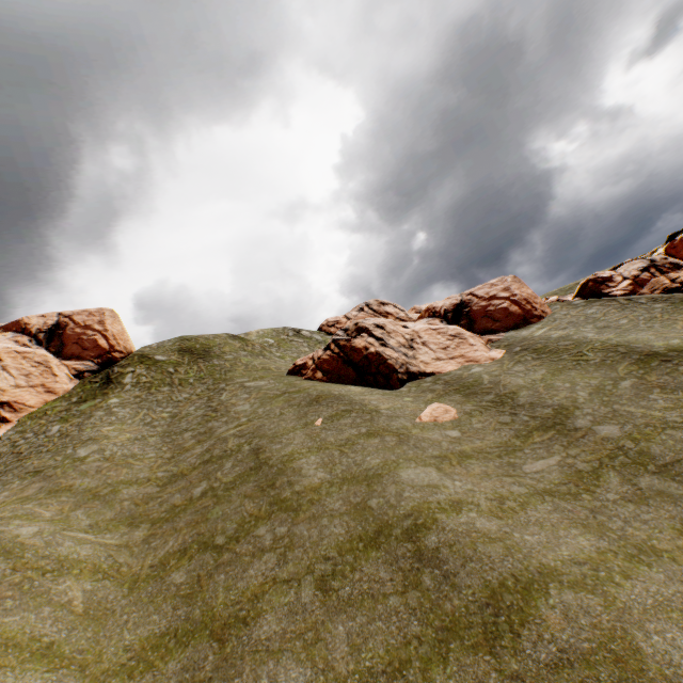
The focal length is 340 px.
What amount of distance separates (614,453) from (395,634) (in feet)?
36.5

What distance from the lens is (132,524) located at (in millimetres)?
15414

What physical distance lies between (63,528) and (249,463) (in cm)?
789

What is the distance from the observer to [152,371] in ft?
118

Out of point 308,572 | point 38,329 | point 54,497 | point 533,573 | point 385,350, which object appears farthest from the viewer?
point 38,329

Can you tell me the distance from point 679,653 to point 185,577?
1347cm

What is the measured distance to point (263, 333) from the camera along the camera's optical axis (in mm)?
50469

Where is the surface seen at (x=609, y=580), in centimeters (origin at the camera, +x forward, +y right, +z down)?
(874, 687, 611)

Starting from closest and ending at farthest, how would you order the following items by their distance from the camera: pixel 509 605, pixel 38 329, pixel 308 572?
1. pixel 509 605
2. pixel 308 572
3. pixel 38 329

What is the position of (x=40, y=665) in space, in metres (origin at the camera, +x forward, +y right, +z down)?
(9.04, -7.98, 8.57)

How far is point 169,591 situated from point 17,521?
861 cm

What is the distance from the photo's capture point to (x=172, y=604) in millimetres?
11023

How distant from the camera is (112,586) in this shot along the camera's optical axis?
1202cm

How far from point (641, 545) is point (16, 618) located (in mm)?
18391

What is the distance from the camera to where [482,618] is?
843 centimetres

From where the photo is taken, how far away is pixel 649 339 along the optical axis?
67.3 feet

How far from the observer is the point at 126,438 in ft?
80.3

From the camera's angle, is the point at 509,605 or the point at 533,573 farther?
the point at 533,573

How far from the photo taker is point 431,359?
94.2ft

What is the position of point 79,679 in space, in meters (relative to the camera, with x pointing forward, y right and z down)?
(8.99, -6.90, 8.89)

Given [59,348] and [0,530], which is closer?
[0,530]

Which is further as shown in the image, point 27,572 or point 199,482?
point 199,482

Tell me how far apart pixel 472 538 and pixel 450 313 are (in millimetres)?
26606
